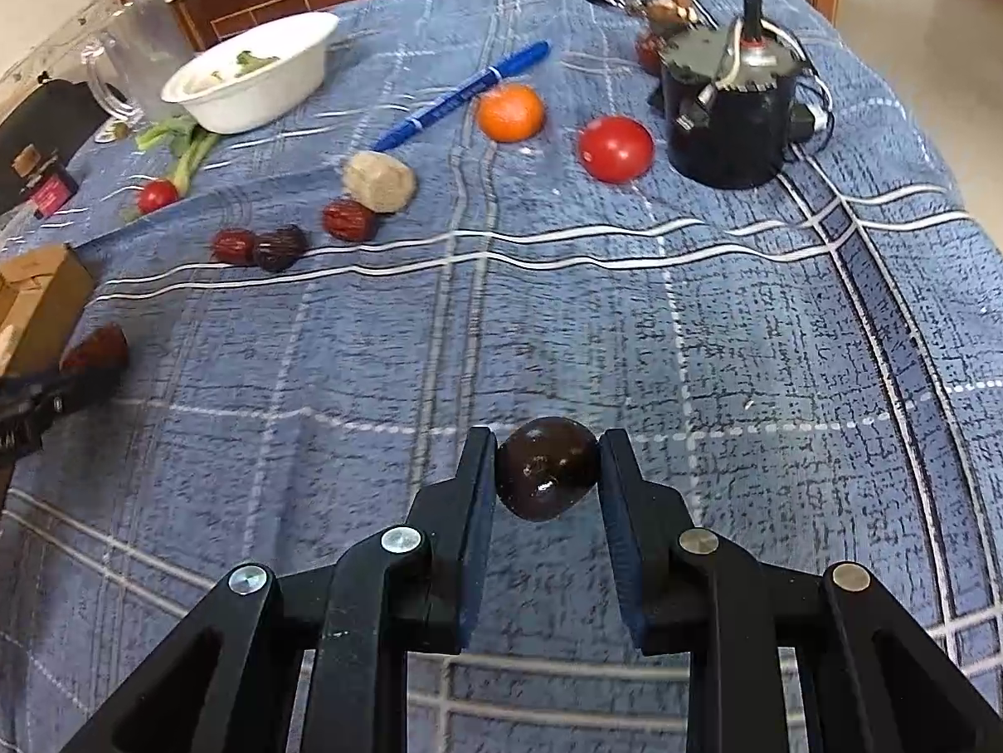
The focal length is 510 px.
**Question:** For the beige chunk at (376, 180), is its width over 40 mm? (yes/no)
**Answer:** No.

